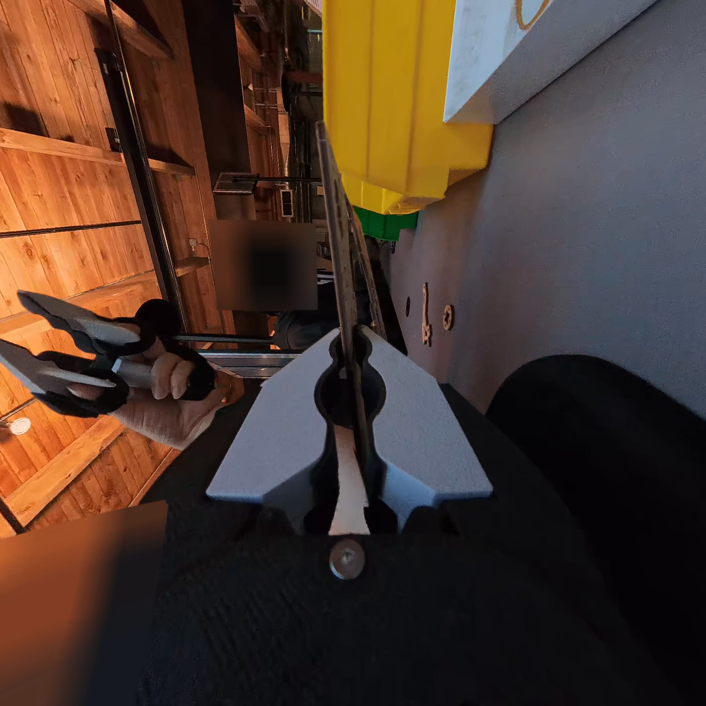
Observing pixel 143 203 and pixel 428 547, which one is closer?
pixel 428 547

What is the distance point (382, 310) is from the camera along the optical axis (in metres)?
0.777

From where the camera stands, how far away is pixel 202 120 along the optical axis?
3978mm

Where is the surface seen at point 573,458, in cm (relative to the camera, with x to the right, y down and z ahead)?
(6.4, 3.1, 8.6)

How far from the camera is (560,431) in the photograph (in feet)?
0.301

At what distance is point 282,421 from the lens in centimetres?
8.2

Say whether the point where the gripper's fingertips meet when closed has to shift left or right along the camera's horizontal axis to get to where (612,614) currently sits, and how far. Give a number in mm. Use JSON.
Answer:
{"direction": "right", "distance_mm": 43}

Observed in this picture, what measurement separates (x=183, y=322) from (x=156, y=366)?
4.203 metres

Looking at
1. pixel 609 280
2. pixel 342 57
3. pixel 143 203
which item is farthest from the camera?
pixel 143 203

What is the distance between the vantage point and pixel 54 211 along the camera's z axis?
257.6cm

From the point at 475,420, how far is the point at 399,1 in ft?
0.705

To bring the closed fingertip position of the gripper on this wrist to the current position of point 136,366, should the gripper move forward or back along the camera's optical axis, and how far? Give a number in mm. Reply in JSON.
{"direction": "forward", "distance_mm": 135}

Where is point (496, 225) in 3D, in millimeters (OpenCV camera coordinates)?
(86, -76, 177)

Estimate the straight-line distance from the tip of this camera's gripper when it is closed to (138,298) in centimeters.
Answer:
434.4

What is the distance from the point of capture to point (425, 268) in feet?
1.212

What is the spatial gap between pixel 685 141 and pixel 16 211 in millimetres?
3628

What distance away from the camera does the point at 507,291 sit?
162mm

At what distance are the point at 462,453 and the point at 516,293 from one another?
11.3cm

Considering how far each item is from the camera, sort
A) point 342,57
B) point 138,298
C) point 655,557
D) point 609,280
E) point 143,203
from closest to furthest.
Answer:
1. point 655,557
2. point 609,280
3. point 342,57
4. point 143,203
5. point 138,298

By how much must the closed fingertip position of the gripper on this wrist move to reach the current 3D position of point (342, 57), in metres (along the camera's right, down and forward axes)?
(-0.004, -0.147, 0.007)

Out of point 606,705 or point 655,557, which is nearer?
point 606,705

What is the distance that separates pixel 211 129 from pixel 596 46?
5.373m

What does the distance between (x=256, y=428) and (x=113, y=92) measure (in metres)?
4.156

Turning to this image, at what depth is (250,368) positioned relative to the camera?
0.638m

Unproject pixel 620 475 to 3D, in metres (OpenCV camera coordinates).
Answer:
(0.064, 0.030, 0.071)

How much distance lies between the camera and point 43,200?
247.9 cm
